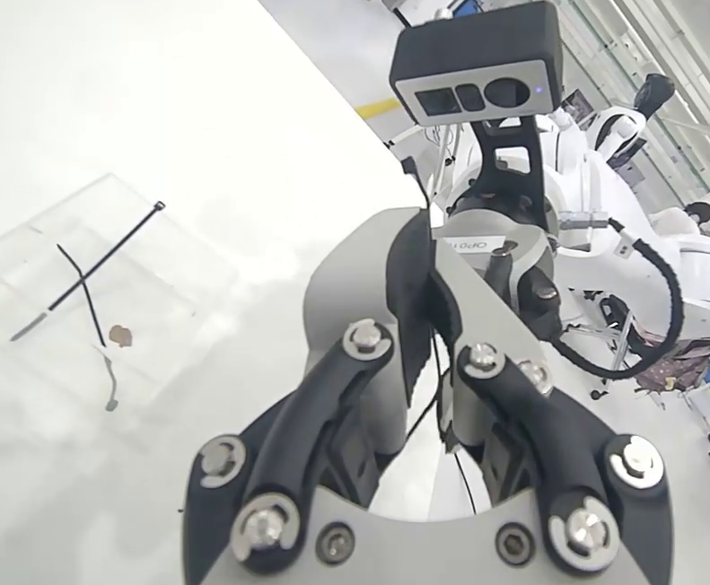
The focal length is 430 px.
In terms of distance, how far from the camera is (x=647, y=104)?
2.319 m

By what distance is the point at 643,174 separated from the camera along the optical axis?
178.28 inches

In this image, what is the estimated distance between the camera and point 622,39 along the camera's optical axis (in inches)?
164.21

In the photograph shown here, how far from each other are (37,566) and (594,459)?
0.683 ft

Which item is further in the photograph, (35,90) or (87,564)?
(35,90)

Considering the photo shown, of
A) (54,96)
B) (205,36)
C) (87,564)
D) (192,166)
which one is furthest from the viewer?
(205,36)

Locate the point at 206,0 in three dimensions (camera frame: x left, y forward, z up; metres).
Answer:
(0.199, 0.550, 0.384)

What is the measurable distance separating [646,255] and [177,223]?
31.1cm

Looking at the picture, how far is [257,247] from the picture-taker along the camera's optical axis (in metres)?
0.367

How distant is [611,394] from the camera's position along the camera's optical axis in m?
2.832

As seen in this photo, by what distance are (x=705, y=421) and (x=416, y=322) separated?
5.315 meters

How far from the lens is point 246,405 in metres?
0.281

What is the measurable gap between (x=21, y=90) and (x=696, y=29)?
570.6 cm

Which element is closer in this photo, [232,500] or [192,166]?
[232,500]

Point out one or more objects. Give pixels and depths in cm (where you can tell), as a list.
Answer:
- clear plastic box [20, 254]
- small brown scrap [119, 334]: 25.3 cm
- thin black zip tie [461, 472]

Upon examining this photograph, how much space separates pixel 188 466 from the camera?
240 millimetres

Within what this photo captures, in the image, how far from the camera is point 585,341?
10.144 ft

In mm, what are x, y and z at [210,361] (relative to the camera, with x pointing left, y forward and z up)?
(86, 281, -41)
